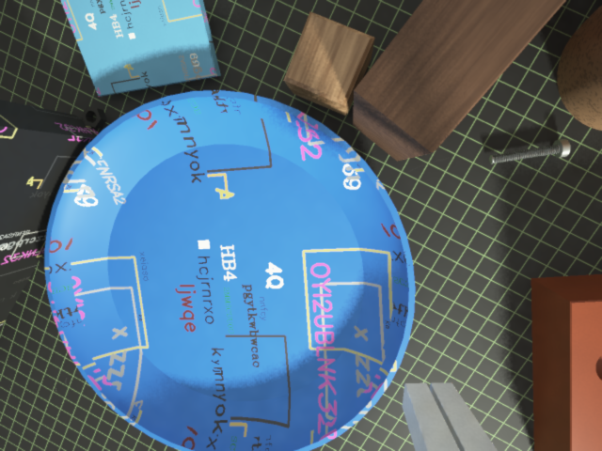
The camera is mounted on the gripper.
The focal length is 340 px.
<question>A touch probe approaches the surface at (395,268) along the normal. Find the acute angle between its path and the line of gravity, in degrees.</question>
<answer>47 degrees</answer>
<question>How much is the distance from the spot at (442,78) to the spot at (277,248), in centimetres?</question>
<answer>11.0 centimeters</answer>
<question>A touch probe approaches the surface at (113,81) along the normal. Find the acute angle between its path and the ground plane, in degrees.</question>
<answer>72 degrees</answer>
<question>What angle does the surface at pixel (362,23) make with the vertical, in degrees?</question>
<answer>90 degrees</answer>
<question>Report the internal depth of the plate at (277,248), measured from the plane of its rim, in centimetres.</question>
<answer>1.8 centimeters</answer>
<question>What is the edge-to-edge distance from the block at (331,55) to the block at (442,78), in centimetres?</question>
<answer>0.5 centimeters</answer>
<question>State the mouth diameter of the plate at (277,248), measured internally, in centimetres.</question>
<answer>17.9 centimeters</answer>
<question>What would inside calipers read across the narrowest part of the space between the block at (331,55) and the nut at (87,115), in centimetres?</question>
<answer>10.0 centimeters</answer>
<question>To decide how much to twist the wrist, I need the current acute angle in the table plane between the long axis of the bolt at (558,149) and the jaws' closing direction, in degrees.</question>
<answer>9 degrees</answer>
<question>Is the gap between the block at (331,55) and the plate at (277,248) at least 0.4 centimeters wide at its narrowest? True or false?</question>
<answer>true</answer>
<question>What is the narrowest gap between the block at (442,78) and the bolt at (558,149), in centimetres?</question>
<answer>2.9 centimeters</answer>
